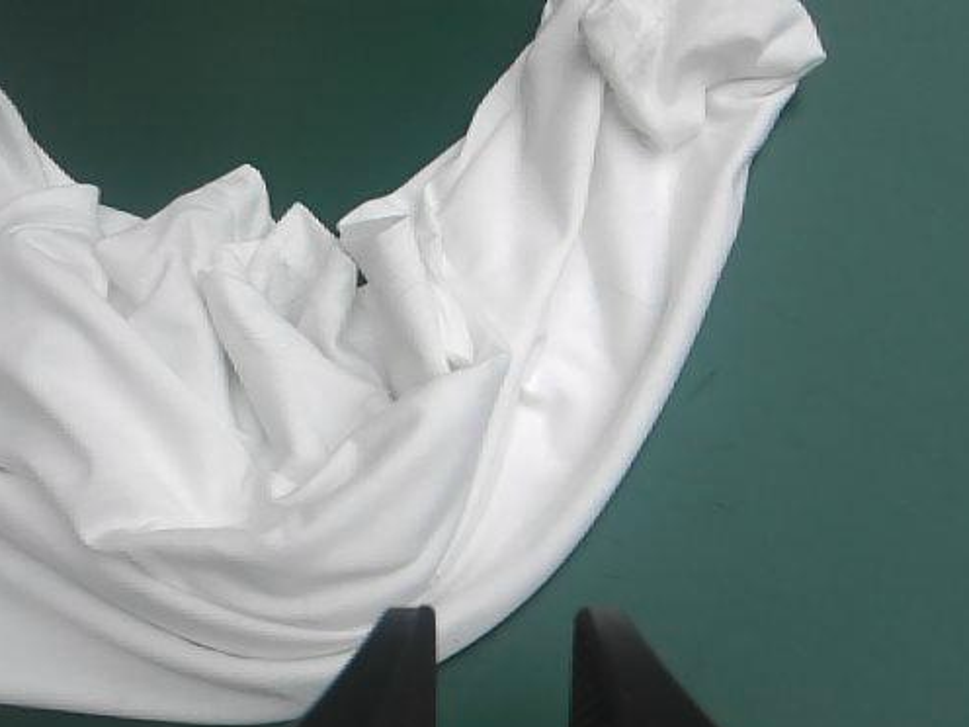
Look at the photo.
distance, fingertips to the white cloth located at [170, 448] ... 25 cm
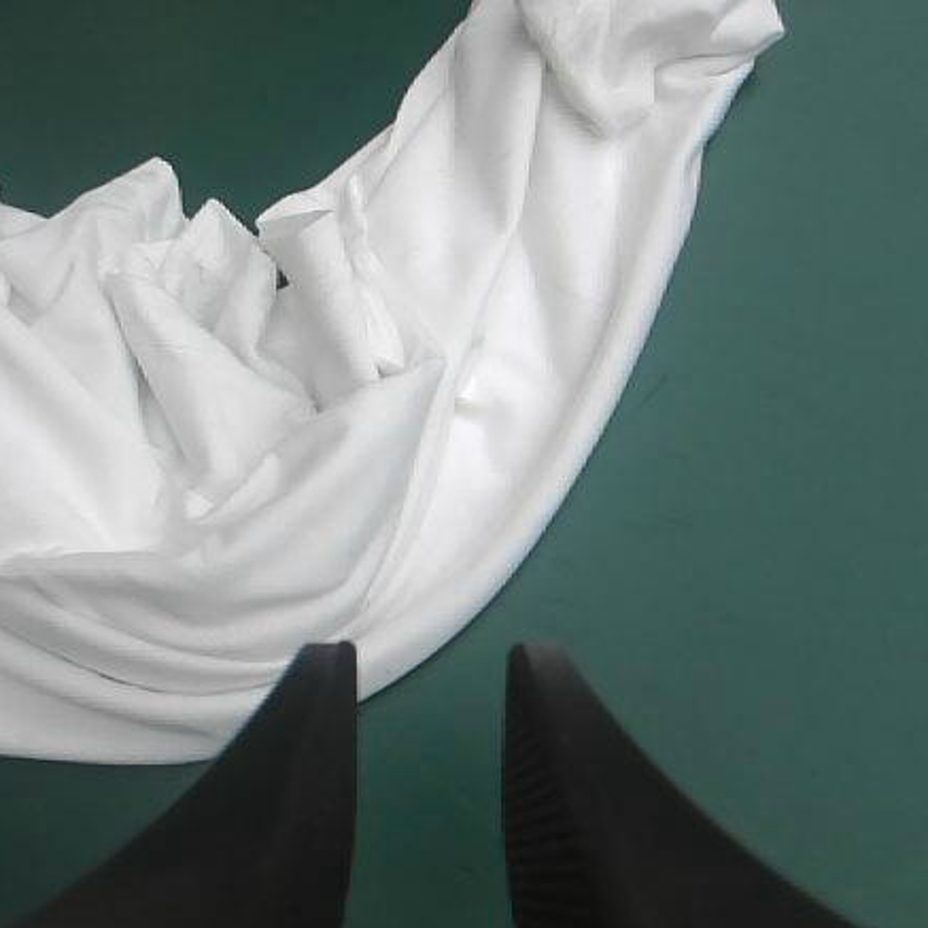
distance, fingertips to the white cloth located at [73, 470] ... 25 cm
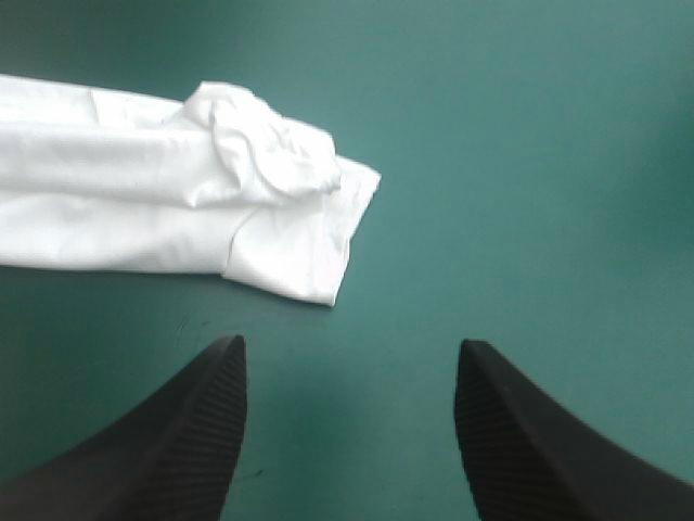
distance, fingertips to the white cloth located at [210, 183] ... 29 cm
